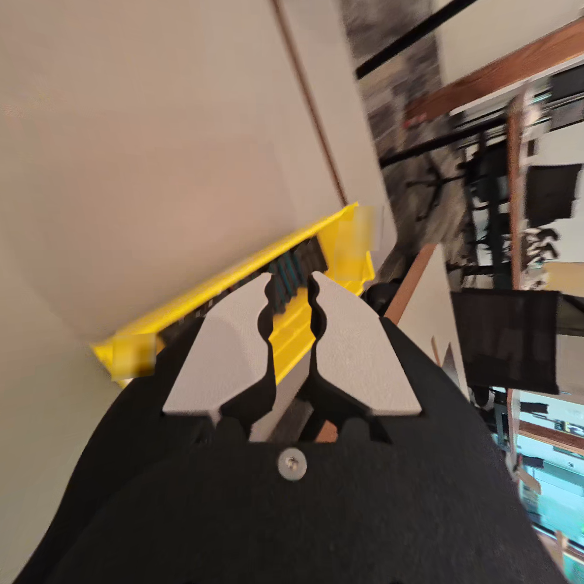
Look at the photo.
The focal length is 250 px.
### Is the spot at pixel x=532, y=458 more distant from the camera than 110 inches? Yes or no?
yes

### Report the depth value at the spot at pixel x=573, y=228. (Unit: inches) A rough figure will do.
about 135 inches

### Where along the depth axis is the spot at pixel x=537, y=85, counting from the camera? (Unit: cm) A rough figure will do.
about 280 centimetres

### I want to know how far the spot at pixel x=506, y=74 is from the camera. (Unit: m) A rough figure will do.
about 1.72 metres

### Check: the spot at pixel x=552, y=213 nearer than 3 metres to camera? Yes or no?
yes

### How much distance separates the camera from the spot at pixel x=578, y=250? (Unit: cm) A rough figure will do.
about 357 centimetres

